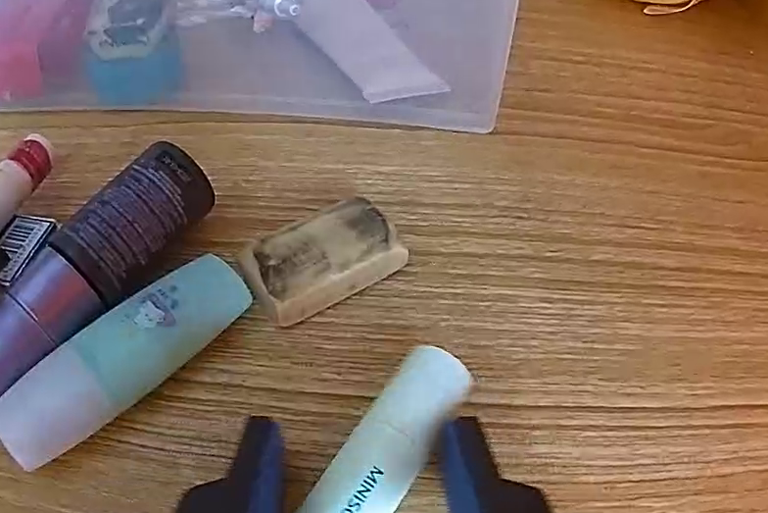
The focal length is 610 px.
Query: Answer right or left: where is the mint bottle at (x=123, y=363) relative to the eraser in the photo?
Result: Left
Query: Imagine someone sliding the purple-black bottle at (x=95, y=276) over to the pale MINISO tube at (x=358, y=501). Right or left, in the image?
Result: Right
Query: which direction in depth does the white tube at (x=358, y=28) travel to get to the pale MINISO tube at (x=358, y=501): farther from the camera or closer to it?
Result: Closer
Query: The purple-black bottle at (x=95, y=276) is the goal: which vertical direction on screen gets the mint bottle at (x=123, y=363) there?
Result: Up
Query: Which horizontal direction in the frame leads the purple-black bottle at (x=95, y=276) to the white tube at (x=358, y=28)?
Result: Right
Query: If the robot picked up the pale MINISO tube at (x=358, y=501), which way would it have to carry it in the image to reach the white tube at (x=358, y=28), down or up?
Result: Up
